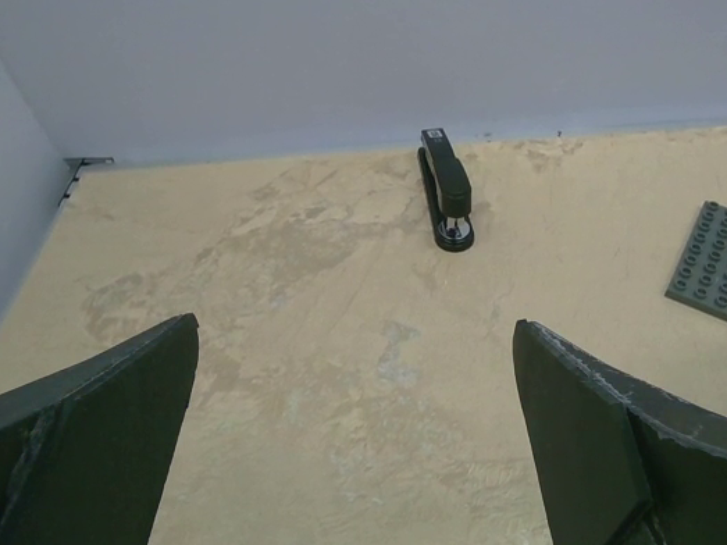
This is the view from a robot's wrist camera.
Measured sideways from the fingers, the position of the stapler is 6.6 centimeters right.
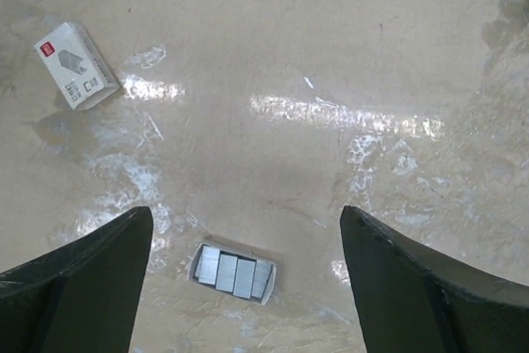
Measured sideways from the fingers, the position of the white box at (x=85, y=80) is 11.2 centimeters left.
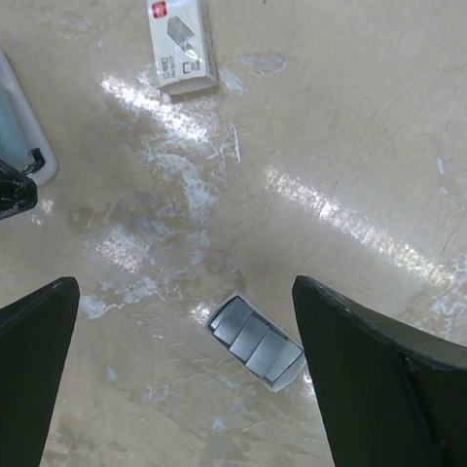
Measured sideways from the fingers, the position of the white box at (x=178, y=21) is 0.4 centimeters left.
